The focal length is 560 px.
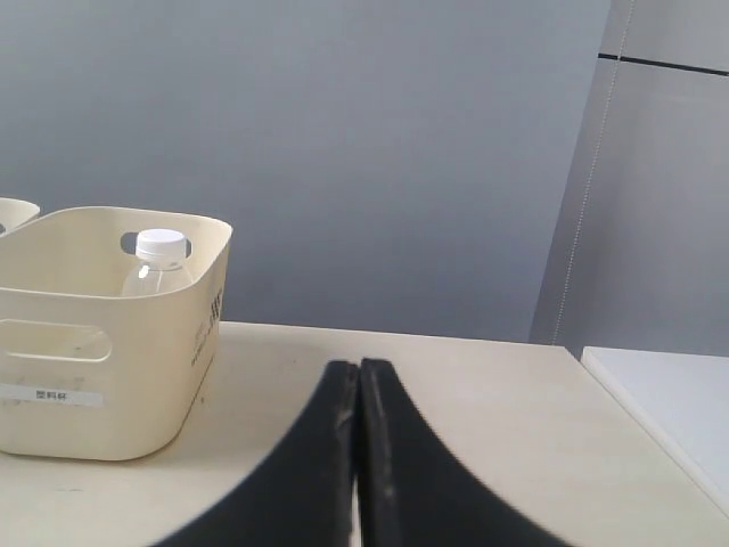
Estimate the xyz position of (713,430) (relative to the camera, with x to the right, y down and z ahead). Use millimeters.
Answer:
(351, 181, 566)

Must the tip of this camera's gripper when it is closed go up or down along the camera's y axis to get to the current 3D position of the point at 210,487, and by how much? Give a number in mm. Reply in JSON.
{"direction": "down", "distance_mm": 146}

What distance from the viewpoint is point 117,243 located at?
61.2 cm

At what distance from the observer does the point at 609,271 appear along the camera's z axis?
3.715ft

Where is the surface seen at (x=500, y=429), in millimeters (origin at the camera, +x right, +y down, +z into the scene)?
(133, 173, 545)

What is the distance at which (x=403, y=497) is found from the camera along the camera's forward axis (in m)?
0.069

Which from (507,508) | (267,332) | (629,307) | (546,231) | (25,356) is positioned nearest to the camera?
(507,508)

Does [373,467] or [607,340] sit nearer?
[373,467]

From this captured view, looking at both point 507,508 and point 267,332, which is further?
point 267,332

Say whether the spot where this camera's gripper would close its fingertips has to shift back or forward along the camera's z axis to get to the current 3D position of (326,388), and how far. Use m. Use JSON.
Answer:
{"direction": "back", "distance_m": 0.019}

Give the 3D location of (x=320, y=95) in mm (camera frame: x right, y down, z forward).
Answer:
(-69, -254, 925)

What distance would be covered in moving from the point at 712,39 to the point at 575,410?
2.622ft

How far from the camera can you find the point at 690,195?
110.2 centimetres

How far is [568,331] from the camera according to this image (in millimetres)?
1143

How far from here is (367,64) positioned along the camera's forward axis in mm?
917

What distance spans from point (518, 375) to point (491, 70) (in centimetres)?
52.8

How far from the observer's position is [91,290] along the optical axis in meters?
0.602

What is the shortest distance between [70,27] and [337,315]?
0.635 m

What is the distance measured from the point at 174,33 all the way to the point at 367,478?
0.918 metres

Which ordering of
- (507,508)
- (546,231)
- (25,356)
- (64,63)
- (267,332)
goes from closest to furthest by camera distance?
(507,508)
(25,356)
(267,332)
(64,63)
(546,231)

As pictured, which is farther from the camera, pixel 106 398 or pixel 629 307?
pixel 629 307

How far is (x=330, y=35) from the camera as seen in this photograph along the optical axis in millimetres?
899

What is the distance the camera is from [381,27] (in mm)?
902

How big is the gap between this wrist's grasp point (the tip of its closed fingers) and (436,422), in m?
0.449

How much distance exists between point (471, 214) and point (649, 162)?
0.369 meters

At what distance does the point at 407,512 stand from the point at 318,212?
927 millimetres

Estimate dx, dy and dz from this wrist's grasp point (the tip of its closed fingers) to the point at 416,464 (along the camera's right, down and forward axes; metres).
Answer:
(0.008, -0.002, -0.042)
